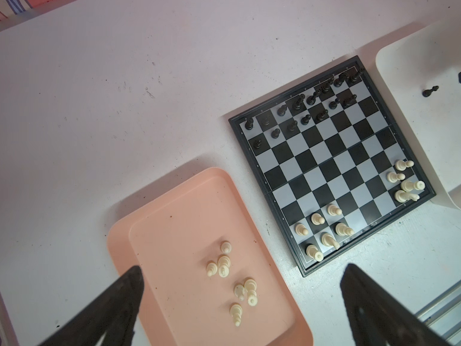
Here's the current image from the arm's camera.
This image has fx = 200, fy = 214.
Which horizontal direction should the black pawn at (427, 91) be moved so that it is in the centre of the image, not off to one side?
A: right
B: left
B

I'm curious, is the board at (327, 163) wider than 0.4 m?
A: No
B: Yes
A

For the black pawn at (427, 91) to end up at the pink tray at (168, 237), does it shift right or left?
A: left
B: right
A

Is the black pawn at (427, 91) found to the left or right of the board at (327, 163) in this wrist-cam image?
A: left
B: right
B

